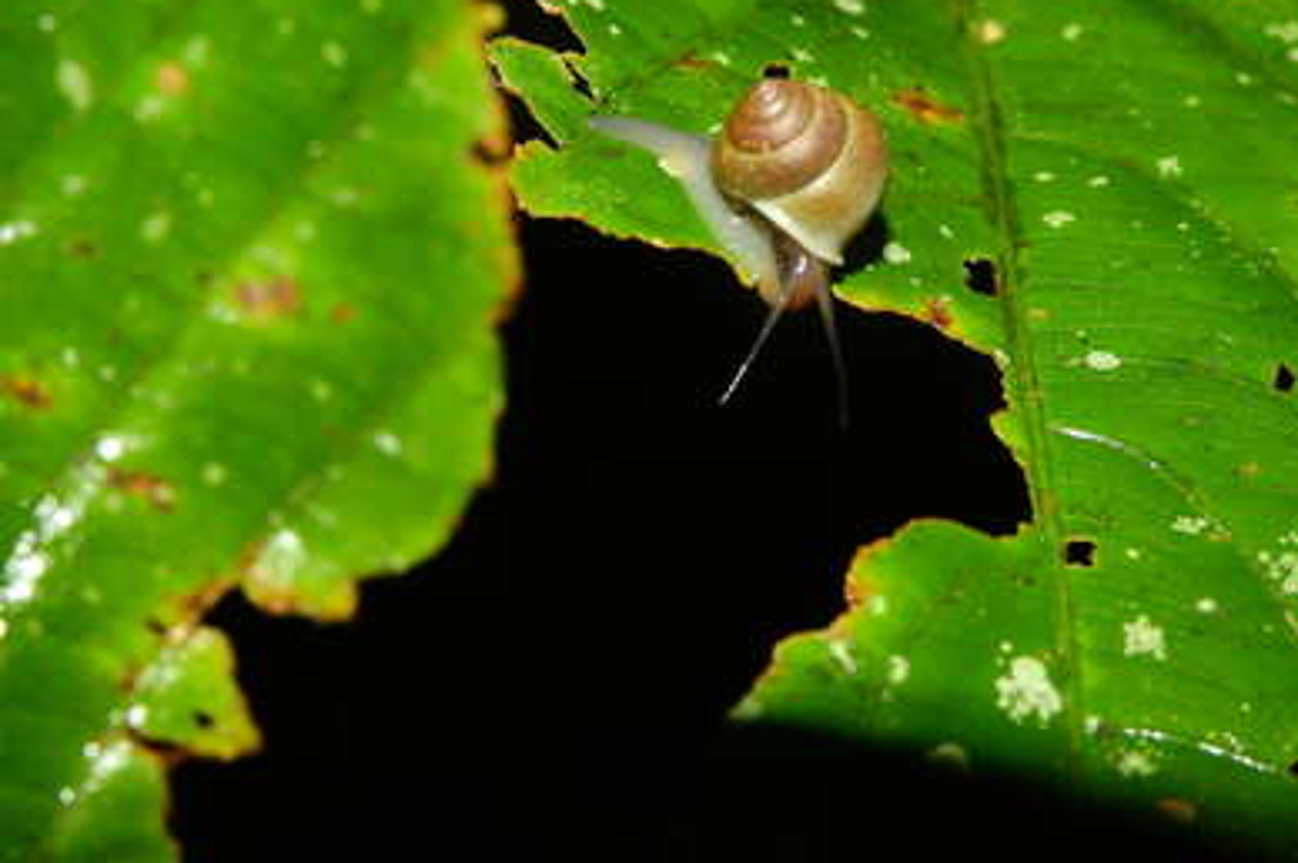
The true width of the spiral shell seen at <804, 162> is 1.2 cm.
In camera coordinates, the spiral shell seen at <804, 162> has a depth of 14.7 cm.
